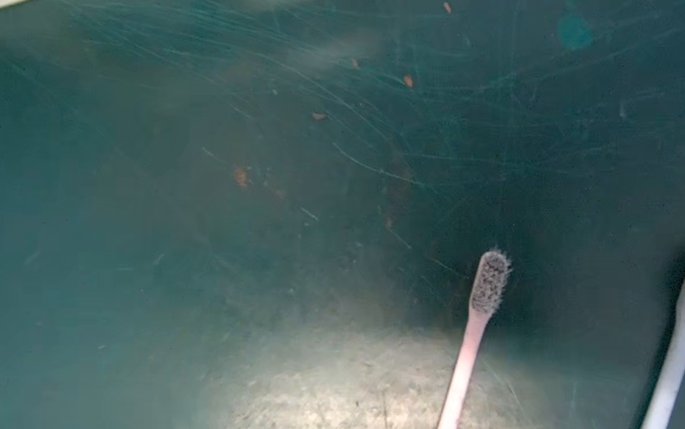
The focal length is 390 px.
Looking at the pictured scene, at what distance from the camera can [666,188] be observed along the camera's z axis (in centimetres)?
12.4

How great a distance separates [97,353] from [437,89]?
186 millimetres

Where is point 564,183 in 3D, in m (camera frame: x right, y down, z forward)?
(0.084, -0.011, 0.135)

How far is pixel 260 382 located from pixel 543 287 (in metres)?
0.12

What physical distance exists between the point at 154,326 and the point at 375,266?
104 millimetres

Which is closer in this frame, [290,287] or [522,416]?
[522,416]

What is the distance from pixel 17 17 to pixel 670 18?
0.28 metres

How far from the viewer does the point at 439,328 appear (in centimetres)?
14.8

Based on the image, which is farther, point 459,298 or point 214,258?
point 214,258

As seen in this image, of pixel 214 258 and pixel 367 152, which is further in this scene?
pixel 214 258

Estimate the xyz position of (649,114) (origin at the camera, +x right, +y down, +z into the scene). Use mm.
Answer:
(112, -34, 127)

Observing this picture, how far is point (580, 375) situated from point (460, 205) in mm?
76

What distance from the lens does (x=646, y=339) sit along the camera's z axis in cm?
12.3

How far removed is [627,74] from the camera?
13.0 centimetres

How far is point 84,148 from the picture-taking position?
203 millimetres

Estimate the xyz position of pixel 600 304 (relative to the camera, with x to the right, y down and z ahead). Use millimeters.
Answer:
(96, 31, 129)

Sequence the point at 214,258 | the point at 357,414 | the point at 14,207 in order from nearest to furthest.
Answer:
the point at 357,414 < the point at 214,258 < the point at 14,207

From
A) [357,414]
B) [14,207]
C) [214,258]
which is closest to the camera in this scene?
[357,414]

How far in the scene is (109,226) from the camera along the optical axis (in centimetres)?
19.8

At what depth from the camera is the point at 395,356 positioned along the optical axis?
0.505 ft

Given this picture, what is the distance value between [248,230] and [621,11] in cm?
16.5

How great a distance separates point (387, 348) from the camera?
0.508 ft

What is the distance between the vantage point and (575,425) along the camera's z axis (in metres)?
0.13
